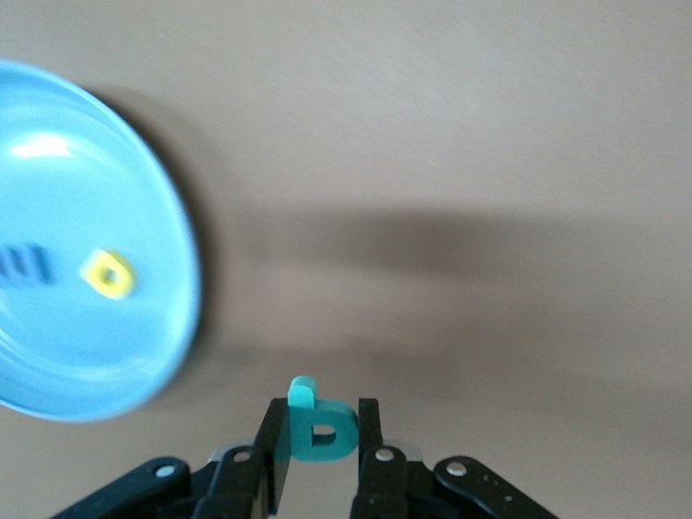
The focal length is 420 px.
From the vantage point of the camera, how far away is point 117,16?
21.1cm

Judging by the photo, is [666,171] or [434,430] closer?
[666,171]

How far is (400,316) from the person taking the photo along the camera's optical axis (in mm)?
226

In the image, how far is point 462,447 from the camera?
24.0cm

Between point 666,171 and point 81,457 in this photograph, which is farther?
point 81,457

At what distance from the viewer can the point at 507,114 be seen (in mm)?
194

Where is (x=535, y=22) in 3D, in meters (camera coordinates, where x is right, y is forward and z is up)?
(0.082, 0.183, 0.107)

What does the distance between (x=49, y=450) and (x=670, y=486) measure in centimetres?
39.1

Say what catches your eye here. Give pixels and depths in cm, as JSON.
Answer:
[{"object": "blue plate", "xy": [109, 356], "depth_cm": 25.2}]

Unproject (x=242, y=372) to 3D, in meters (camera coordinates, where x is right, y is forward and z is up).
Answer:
(-0.064, 0.250, -0.065)

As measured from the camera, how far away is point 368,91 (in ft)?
0.660

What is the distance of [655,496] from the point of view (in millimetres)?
229

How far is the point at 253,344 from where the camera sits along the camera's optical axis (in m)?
0.244

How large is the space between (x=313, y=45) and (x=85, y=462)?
1.010 ft

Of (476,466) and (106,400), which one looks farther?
(106,400)

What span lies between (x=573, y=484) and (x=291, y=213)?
219 millimetres

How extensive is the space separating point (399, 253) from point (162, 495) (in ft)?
0.492

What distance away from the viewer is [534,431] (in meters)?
0.230
